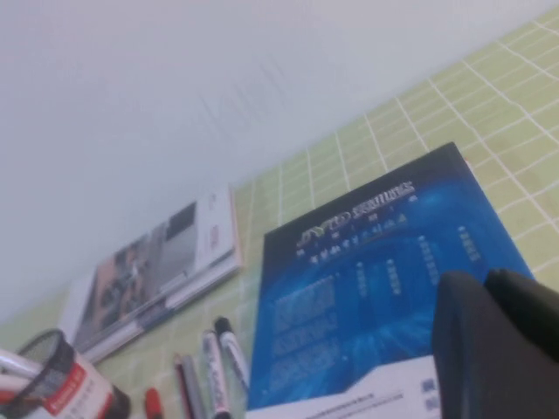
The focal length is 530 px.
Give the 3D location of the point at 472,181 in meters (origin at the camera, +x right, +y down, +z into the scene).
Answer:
(0.164, -0.028, 0.436)

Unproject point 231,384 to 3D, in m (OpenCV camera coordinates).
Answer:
(-0.035, 0.145, 0.452)

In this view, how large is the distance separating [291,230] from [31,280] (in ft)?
1.91

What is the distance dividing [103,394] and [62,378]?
47mm

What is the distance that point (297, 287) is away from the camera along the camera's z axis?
456 mm

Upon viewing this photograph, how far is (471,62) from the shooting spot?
0.69 m

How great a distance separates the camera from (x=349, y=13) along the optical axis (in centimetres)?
69.0

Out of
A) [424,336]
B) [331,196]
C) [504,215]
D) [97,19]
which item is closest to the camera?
[424,336]

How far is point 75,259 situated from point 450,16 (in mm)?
686

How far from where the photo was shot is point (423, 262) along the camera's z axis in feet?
1.27

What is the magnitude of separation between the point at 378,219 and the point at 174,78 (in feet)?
1.30

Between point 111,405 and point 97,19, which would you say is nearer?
point 111,405

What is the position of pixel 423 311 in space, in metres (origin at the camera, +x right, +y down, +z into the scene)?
(0.099, 0.063, 0.350)

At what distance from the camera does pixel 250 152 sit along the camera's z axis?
792mm

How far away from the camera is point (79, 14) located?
0.68m

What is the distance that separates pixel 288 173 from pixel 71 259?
1.358ft

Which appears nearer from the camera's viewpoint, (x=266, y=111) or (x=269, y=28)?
(x=269, y=28)

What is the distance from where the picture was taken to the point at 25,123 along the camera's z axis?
0.76m

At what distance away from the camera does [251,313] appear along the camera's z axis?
1.718ft

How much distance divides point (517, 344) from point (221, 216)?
0.63 meters

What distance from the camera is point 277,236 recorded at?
0.55 metres

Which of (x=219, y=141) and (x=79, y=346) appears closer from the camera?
(x=79, y=346)

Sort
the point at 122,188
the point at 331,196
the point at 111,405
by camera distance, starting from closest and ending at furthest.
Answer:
1. the point at 111,405
2. the point at 331,196
3. the point at 122,188
